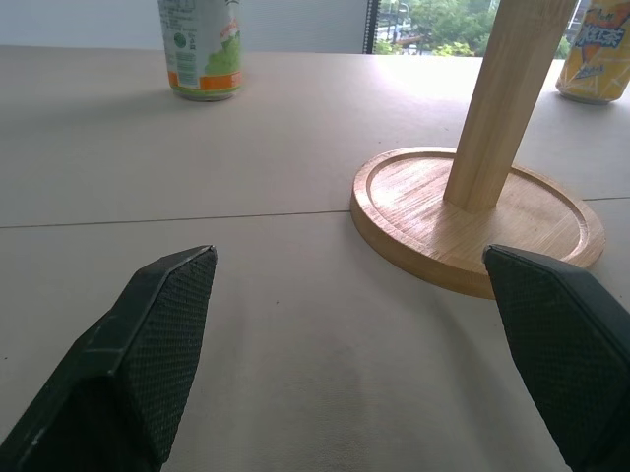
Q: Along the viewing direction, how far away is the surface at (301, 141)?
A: ~29.2 centimetres
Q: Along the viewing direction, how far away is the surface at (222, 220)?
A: ~19.6 centimetres
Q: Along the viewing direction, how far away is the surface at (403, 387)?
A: ~12.3 centimetres
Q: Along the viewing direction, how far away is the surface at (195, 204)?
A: ~20.8 centimetres
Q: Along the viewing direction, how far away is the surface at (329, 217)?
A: ~20.7 centimetres
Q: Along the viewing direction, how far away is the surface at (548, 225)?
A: ~19.6 centimetres
